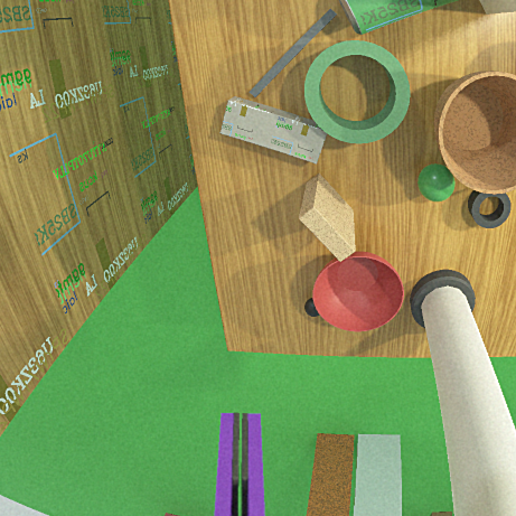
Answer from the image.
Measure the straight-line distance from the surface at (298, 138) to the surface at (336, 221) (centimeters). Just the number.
9.7

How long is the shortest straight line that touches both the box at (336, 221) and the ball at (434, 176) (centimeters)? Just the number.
8.3

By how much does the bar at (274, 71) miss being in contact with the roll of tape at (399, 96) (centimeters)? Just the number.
1.7

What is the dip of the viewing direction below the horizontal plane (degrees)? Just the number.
58

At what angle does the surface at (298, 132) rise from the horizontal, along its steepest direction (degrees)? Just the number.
0

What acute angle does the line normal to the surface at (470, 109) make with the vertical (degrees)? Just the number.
0

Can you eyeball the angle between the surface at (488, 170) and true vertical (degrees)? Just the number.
12

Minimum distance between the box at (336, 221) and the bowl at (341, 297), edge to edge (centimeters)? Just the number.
2.4

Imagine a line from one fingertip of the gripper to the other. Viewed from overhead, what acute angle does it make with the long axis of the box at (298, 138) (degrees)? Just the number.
14

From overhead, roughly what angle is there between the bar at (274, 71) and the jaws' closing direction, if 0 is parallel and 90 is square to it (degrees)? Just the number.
50

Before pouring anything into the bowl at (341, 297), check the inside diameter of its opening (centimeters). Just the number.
10.8

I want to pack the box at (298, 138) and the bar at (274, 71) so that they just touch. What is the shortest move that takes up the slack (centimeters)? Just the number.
0.6

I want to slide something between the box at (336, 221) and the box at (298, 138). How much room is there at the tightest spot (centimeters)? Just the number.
2.0

